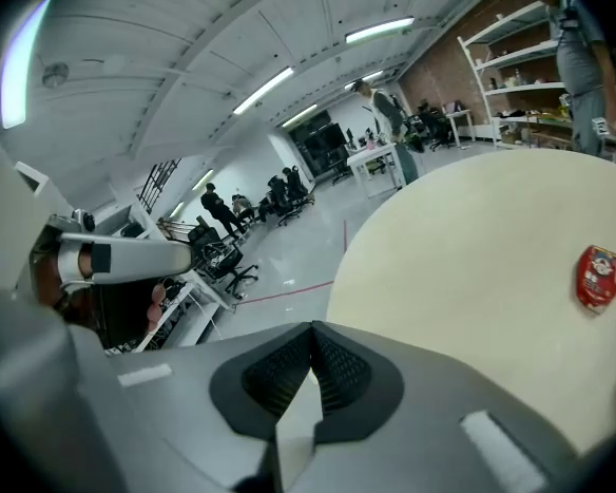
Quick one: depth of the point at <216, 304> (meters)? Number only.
1.98
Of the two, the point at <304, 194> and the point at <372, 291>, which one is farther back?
point at <304, 194>
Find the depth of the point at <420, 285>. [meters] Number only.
0.21
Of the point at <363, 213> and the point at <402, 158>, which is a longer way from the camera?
point at <363, 213>
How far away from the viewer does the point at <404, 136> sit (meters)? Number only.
1.55
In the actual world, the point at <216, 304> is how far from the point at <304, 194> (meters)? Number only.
3.32
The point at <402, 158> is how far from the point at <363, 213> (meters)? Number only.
0.91
